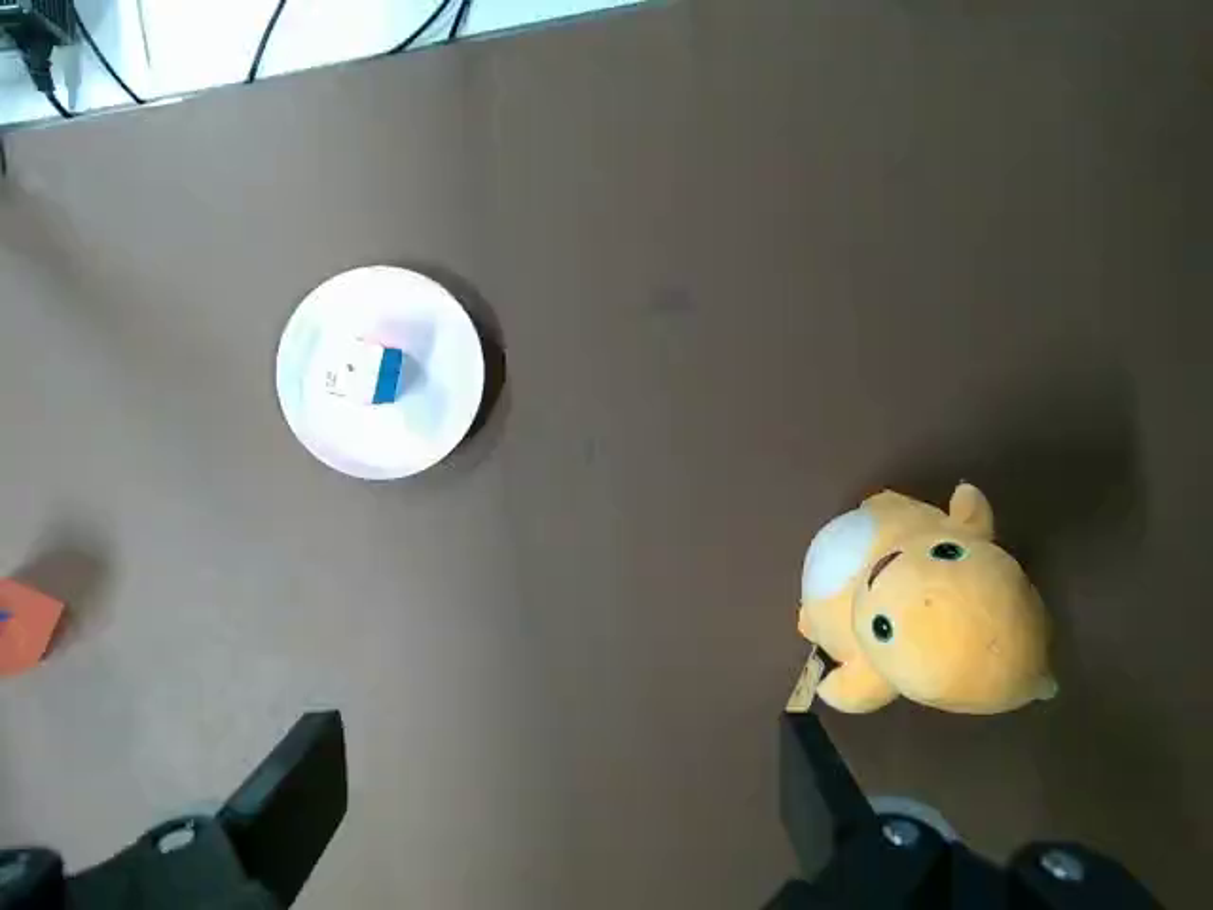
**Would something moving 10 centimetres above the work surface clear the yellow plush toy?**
Nope.

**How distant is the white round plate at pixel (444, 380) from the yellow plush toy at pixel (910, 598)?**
40.9 centimetres.

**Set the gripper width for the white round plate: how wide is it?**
18.6 centimetres.

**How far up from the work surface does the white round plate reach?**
1.8 centimetres.

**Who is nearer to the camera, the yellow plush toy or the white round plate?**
The yellow plush toy.

